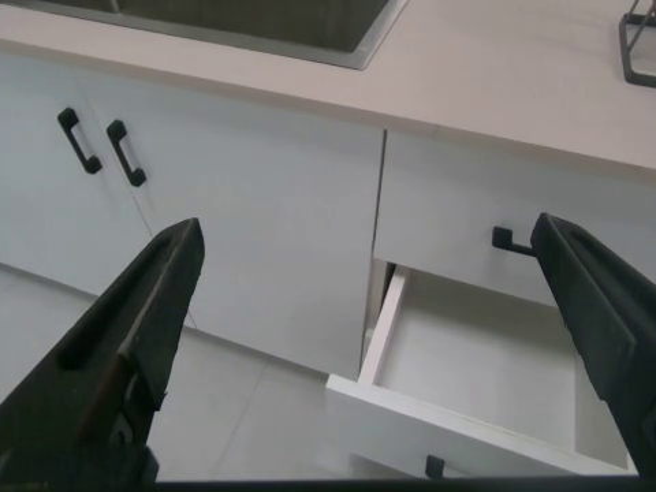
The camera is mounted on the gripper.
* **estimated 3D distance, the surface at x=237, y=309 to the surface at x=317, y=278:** 22.6 cm
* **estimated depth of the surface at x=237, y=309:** 80.1 cm
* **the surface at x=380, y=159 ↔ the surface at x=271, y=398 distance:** 67.0 cm
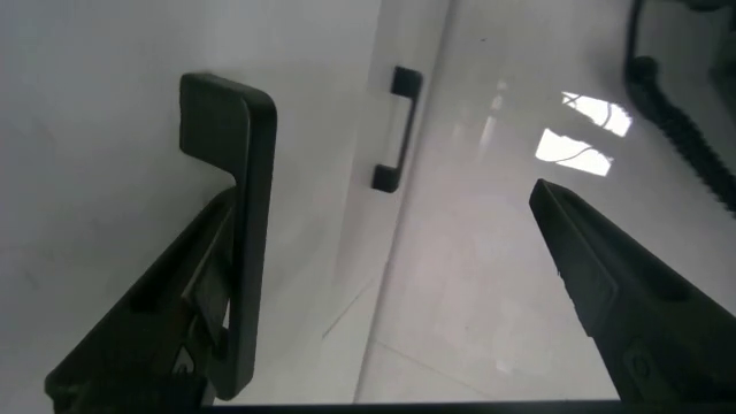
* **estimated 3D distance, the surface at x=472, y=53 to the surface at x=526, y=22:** 5.7 cm
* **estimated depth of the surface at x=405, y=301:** 51.7 cm
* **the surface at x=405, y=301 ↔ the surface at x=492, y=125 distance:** 25.5 cm
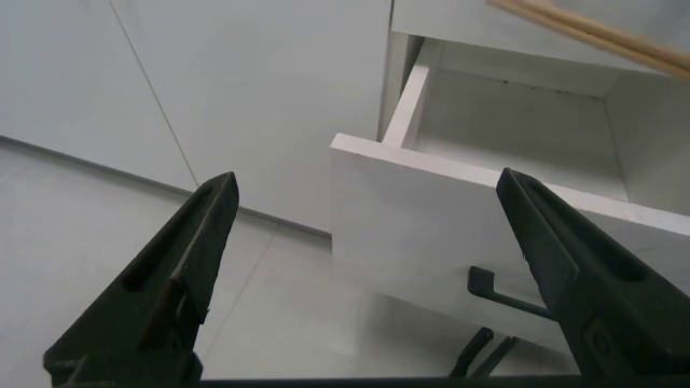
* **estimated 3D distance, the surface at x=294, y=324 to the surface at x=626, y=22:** 60.7 cm
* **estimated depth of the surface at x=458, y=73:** 59.9 cm
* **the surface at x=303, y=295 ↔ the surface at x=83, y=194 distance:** 57.8 cm
